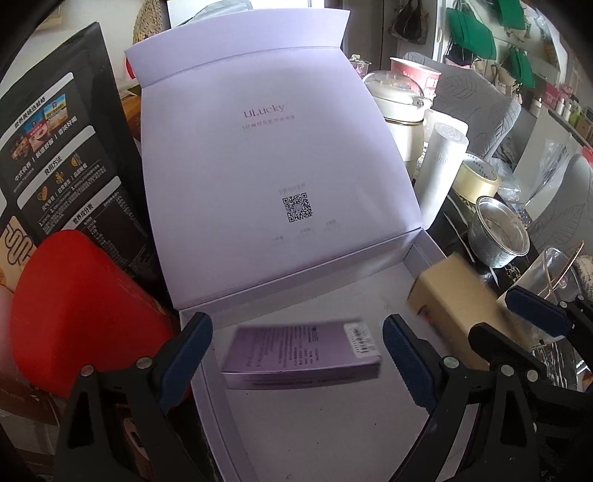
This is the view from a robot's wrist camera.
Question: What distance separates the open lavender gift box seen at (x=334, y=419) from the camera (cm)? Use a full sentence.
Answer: In camera coordinates, the open lavender gift box seen at (x=334, y=419) has a depth of 14.7 centimetres.

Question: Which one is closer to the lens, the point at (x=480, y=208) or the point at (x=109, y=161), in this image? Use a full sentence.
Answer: In the comparison between the point at (x=480, y=208) and the point at (x=109, y=161), the closer to the camera is the point at (x=109, y=161).

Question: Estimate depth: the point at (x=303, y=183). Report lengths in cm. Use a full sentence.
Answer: Looking through the camera, the point at (x=303, y=183) is about 16.7 centimetres away.

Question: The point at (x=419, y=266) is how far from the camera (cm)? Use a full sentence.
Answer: The point at (x=419, y=266) appears at a camera distance of 20.3 centimetres.

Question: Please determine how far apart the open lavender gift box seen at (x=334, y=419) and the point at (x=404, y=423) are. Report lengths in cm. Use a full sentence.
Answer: As the crow flies, the open lavender gift box seen at (x=334, y=419) to the point at (x=404, y=423) is 6.4 centimetres.

